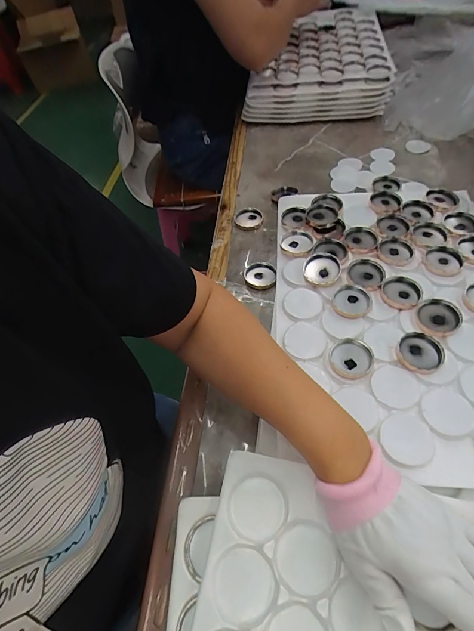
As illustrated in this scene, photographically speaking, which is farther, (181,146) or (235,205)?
(181,146)

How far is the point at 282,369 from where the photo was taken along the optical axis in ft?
0.999

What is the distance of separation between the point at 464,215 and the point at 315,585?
51.1cm

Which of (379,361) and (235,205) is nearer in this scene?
(379,361)

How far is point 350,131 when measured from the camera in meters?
0.740

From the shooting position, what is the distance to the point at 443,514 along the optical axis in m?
0.258

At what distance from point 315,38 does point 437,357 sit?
852mm

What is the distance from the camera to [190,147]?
904mm

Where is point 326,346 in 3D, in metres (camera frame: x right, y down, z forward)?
(0.107, 0.037, 0.408)

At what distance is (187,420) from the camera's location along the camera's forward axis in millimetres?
395

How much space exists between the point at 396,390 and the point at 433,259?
21.0cm

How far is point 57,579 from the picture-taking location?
228 mm

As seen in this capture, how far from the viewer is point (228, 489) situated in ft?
1.045

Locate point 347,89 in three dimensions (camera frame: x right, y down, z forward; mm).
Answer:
(238, -486, 735)

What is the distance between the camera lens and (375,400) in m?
0.367

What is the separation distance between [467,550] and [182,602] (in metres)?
0.227

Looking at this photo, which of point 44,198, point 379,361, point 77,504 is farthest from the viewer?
point 379,361

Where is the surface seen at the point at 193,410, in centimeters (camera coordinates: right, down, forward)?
(-5.1, 11.2, 40.1)

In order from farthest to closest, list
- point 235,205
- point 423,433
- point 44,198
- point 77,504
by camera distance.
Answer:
1. point 235,205
2. point 423,433
3. point 77,504
4. point 44,198

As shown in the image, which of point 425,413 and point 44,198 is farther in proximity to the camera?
point 425,413

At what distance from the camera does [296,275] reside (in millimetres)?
471

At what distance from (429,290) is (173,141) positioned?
0.765 meters

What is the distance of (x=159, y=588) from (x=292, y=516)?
13.7 centimetres
